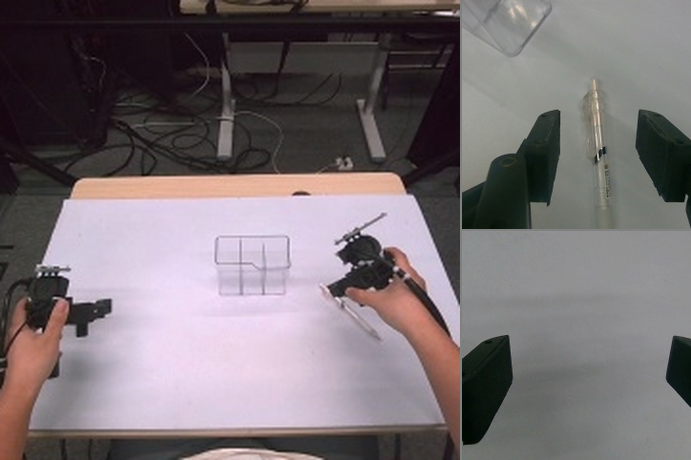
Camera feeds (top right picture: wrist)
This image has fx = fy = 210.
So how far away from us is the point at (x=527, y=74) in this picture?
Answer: ~6.8 in
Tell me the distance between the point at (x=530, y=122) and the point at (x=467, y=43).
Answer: ~3.5 in
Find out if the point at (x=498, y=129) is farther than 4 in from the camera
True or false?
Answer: True
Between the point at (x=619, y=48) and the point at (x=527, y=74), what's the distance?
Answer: ~3.1 in
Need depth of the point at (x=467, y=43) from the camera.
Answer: ~7.0 in
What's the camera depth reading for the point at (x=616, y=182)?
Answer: ~6.2 in
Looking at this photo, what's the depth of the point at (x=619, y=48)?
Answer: ~6.8 in
